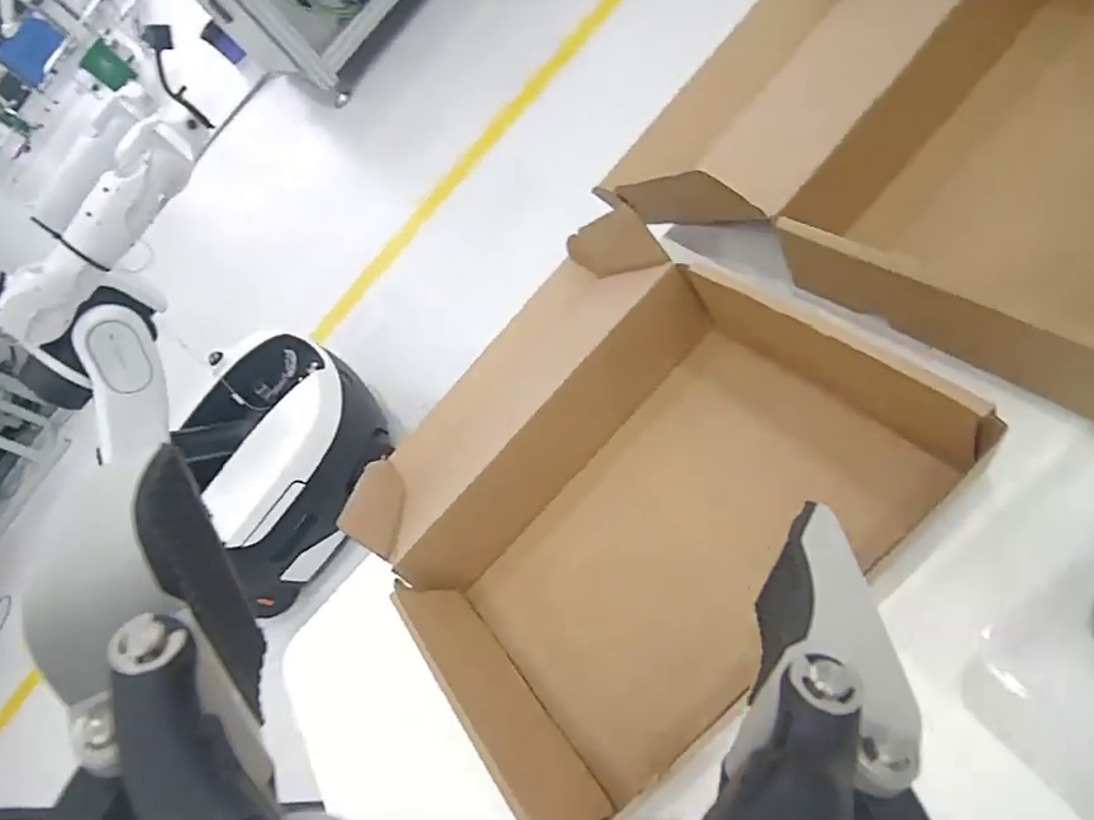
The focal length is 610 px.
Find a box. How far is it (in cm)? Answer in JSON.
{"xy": [583, 521], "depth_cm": 45.9}
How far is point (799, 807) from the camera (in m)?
0.069
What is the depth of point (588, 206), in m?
1.603
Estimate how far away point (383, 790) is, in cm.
47.8
